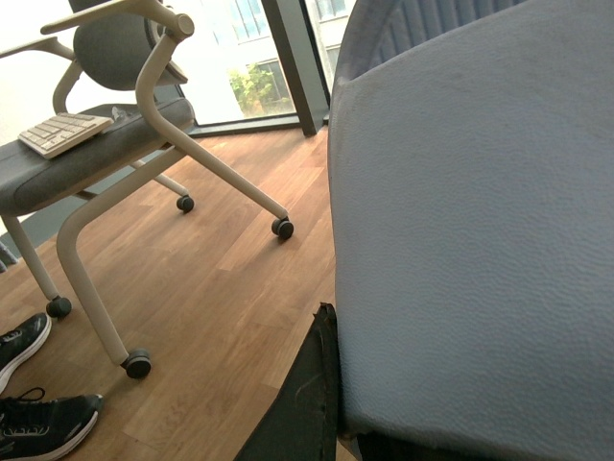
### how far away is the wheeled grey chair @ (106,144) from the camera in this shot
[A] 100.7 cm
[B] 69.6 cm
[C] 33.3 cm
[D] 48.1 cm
B

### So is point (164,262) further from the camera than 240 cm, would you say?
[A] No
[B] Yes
A

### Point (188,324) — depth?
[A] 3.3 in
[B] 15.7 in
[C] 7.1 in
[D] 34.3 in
D

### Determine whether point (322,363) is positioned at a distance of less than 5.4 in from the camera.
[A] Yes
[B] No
A

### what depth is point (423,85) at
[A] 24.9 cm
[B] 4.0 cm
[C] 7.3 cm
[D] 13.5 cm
C

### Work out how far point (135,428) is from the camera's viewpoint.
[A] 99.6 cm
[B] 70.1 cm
B

